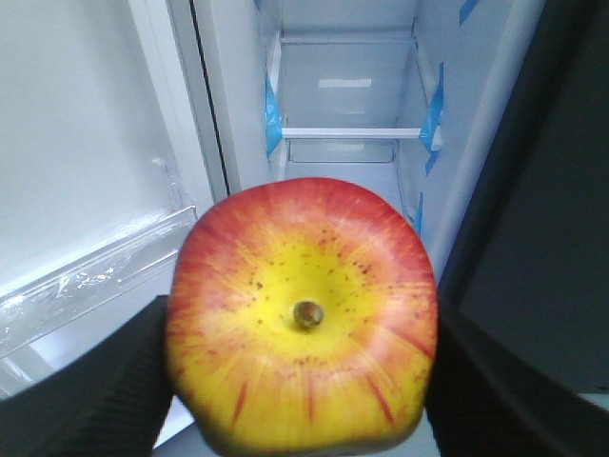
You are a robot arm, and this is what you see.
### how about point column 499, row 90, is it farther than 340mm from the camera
Yes.

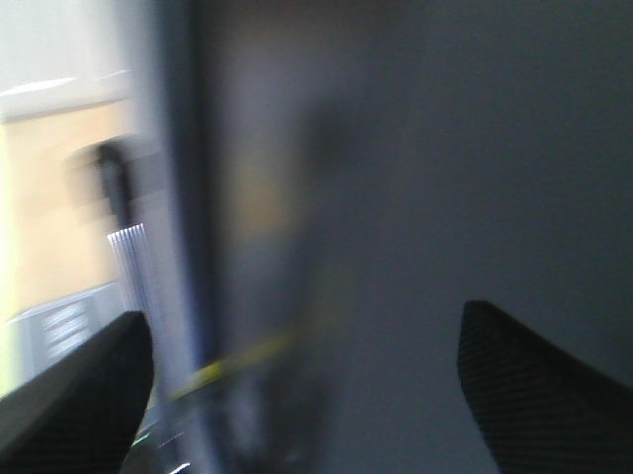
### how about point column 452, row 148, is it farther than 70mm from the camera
Yes.

